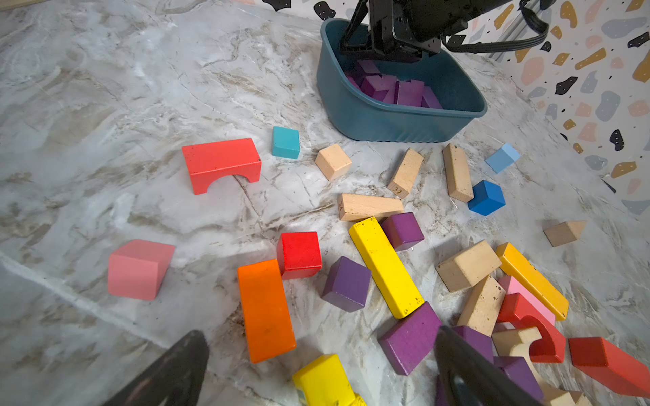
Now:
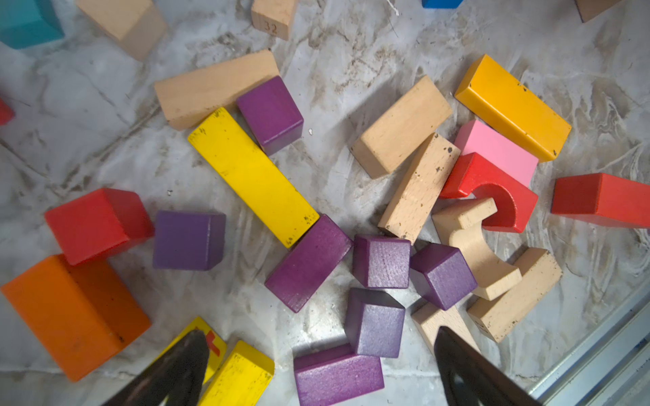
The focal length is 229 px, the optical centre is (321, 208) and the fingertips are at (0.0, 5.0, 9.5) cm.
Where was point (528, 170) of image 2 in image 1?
[552, 320]
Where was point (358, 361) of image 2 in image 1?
out of view
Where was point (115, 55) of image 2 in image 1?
[317, 174]
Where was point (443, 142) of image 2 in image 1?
[494, 282]
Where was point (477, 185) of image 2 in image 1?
[525, 314]
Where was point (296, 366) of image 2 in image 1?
out of view
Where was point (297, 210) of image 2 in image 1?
[412, 291]
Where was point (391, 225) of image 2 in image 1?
[470, 326]
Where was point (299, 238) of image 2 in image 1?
[411, 312]
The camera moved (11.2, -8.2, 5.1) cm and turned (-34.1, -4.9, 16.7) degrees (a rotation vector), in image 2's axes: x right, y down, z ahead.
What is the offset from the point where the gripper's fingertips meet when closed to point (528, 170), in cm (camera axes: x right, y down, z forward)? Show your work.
Same point in image 1: (552, 320)
Lens distortion: small, but non-square pixels can throw off triangulation
Depth ≈ 17.1 cm
Right of the camera = (x − centre x) × depth / focal length = (528 − 321) × 17.1 / 229 = 15.5 cm
Down from the camera = (y − centre y) × depth / focal length = (170 − 208) × 17.1 / 229 = -2.8 cm
Offset = (right, down, depth) − fingertips = (15.5, -2.8, 17.1) − (0.0, 5.0, 9.5) = (15.5, -7.8, 7.6) cm
Between the fingers? no
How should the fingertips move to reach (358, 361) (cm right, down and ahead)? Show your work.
Same point in image 1: out of view, so can't triangulate
Depth ≈ 15.1 cm
Right of the camera ≈ 2.4 cm
Down from the camera ≈ 9.4 cm
Offset = (right, down, depth) − fingertips = (2.4, 9.4, 15.1) − (0.0, 5.0, 9.5) = (2.4, 4.4, 5.6) cm
Between the fingers? no
